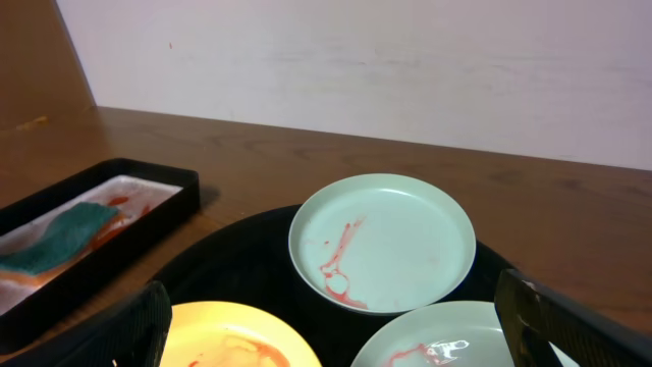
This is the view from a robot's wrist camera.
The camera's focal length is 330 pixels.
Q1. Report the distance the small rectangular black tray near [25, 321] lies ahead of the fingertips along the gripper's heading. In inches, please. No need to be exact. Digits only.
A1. 5

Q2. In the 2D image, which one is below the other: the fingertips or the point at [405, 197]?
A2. the fingertips

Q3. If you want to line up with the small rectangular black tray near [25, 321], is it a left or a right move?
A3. left

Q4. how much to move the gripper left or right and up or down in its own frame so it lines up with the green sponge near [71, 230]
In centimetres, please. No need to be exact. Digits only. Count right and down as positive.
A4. -28, 13

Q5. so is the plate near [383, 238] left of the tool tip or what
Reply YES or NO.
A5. NO

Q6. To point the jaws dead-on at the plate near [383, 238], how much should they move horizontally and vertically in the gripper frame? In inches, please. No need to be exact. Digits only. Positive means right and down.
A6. 2, 5

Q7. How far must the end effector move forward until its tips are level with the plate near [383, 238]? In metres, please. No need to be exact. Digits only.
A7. 0.22

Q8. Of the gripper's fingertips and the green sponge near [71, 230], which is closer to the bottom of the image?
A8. the gripper's fingertips

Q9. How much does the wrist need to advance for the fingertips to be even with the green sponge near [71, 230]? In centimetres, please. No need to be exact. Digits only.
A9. 23

